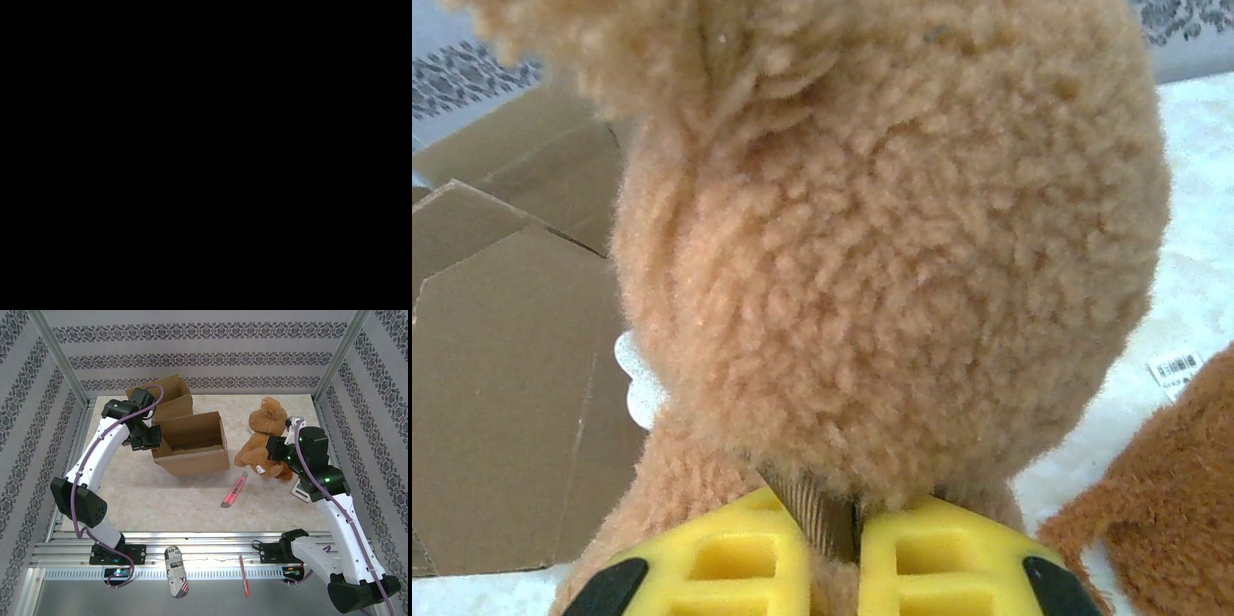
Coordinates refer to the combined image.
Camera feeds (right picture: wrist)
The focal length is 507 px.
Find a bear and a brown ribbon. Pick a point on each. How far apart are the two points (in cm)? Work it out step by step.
Bear: pixel (900, 257), depth ≈ 5.8 cm
Brown ribbon: pixel (821, 515), depth ≈ 6.9 cm
Difference in the image plane ≈ 3.5 cm
Depth difference = 6.9 - 5.8 = 1.1 cm
Total distance = √(difference in the image plane² + depth difference²) = √(3.5² + 1.1²) = 3.7 cm
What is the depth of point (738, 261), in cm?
6.1
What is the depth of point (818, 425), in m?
0.065
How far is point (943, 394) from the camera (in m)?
0.066
